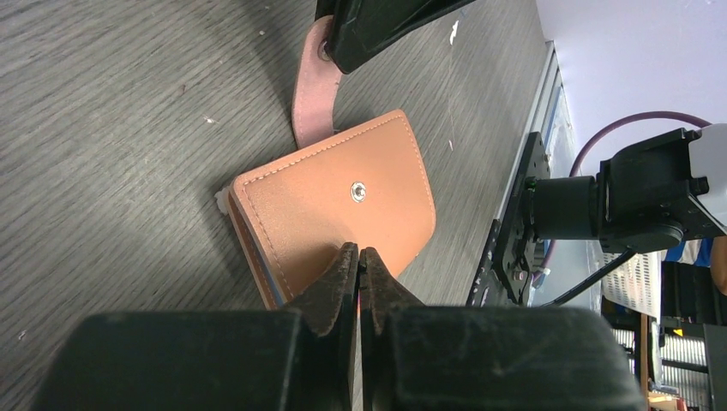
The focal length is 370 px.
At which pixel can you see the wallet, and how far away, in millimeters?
[317, 214], 138 millimeters

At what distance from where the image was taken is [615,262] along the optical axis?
31.9 centimetres

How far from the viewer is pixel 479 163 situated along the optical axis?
1.016ft

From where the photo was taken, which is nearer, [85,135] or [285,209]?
[85,135]

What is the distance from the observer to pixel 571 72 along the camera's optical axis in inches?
22.37

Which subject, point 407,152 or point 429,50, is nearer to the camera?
point 407,152

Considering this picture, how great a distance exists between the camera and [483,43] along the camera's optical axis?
13.00 inches

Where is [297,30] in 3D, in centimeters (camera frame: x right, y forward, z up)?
(-2.8, 15.9, 7.7)

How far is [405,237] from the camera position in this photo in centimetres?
18.3

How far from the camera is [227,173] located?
0.131 meters

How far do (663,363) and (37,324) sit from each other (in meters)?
3.653

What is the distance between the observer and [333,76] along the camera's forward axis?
148 mm

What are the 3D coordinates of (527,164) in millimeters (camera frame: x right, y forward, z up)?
(174, 390, 46)

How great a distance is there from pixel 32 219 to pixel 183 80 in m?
0.058

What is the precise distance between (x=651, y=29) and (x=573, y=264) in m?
0.338

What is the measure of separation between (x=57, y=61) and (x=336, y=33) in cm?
7.9

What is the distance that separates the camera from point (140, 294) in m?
0.108

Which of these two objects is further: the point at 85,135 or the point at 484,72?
the point at 484,72
